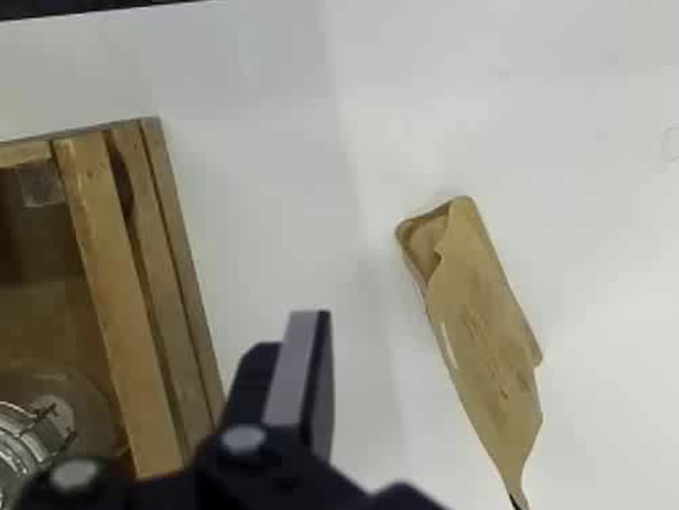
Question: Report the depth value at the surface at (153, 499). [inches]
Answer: 5 inches

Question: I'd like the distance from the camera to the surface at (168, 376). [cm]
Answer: 55 centimeters

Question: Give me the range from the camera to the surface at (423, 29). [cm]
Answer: 58 centimeters

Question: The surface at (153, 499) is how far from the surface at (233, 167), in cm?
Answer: 50 centimeters

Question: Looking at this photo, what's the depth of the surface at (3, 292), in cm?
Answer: 65 centimeters

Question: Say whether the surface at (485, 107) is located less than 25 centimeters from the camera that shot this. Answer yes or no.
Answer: no

